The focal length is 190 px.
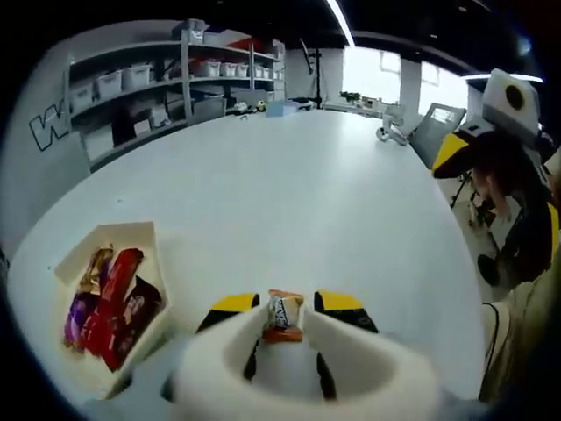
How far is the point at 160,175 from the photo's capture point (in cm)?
34.8

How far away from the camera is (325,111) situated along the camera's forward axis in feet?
4.449

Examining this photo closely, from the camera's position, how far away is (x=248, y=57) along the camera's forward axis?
242.8cm

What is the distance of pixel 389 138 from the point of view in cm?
57.1

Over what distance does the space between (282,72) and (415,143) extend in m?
3.988

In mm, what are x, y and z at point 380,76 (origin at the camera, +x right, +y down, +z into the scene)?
(2586, -3614, 3471)

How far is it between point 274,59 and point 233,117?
10.600 feet

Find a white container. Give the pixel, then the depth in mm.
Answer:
(131,235), 163 mm

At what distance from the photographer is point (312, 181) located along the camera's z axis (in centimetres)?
30.4

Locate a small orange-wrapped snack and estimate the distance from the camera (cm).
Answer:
(284, 317), 11.9 cm

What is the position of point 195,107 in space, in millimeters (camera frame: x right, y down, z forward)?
(-1081, -1256, 1789)

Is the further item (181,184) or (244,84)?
(244,84)

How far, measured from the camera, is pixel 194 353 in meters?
0.042

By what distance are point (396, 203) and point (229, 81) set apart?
3.419 metres

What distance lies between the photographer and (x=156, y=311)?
0.351 ft

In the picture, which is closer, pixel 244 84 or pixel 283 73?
pixel 244 84

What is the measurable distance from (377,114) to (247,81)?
7.796 feet

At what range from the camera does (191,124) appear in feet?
6.081

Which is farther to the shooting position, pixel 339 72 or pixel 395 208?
pixel 339 72
